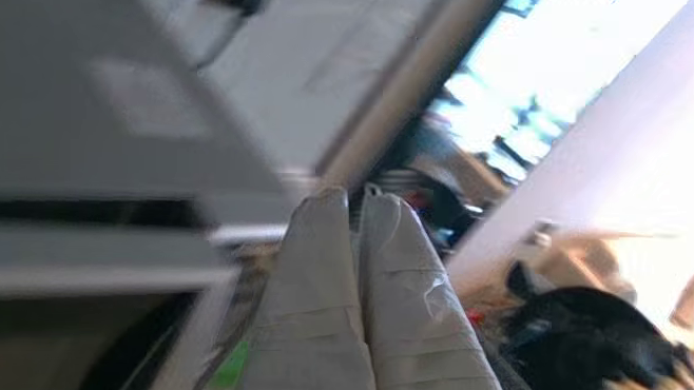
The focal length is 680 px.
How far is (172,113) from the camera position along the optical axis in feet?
1.470

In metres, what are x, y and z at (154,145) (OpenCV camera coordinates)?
(-0.116, -0.029, 0.403)

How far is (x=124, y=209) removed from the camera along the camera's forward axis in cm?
34.9

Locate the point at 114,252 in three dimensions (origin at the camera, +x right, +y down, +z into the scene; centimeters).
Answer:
(-11.3, 2.8, 31.9)

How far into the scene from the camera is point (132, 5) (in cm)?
55.6

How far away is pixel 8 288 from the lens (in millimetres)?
280

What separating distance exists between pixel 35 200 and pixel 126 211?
0.051 metres

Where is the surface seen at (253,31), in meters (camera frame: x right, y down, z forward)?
(-0.108, -0.184, 0.781)

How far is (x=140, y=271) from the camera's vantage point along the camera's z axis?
12.72 inches

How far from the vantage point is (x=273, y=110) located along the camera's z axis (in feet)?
2.938

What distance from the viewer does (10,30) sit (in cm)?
41.5

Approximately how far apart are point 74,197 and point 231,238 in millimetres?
89

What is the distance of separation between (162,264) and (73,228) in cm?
4.8

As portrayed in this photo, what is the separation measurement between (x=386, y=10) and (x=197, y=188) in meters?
0.551

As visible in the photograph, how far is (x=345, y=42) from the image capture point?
87.4 centimetres

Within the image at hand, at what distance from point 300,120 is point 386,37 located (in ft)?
0.512

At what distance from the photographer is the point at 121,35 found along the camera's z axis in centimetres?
49.9
